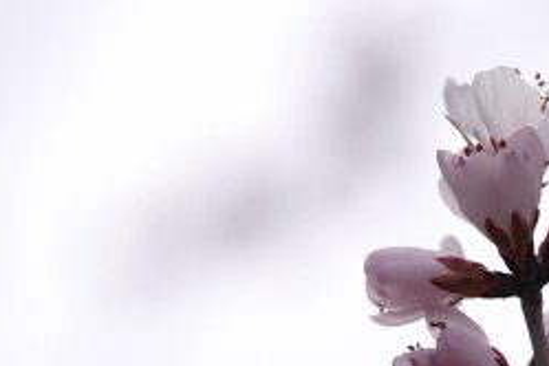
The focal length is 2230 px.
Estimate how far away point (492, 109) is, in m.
0.298
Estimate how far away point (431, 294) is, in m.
0.292
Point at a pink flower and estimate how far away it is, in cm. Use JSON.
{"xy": [534, 111], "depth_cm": 29.9}
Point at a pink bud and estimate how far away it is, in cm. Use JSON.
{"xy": [499, 190], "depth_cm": 28.7}
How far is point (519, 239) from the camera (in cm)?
29.0
